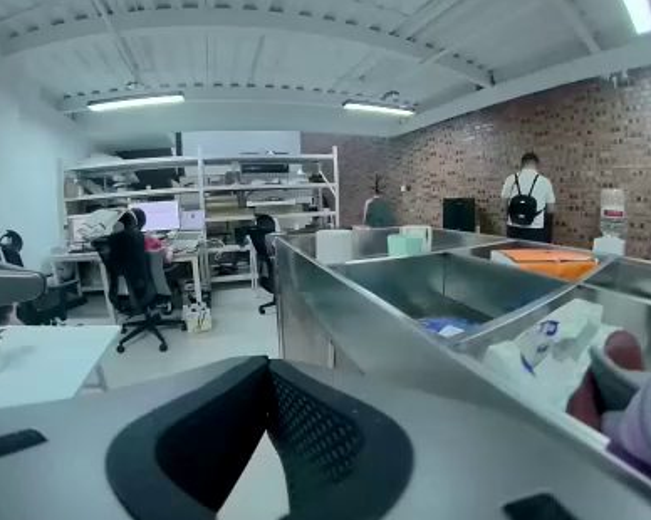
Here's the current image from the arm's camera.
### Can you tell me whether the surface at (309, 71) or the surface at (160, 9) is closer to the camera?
surface at (160, 9)

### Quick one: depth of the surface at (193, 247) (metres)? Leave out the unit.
2.27

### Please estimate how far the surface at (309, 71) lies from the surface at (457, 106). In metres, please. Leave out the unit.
2.26

